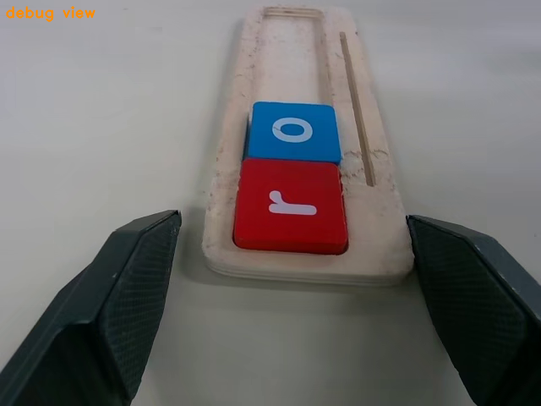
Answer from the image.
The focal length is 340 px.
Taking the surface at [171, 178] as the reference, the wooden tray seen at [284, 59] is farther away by 4 centimeters.
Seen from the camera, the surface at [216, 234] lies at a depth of 9 centimeters.
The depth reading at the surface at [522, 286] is 6 centimeters.
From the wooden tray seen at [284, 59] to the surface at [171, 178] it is 8 centimeters.
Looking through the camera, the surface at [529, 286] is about 6 centimeters away.
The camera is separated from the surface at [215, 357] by 8 centimeters.
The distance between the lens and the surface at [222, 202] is 10 centimeters.
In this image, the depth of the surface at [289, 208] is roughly 9 centimeters.
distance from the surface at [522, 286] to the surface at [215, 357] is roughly 7 centimeters
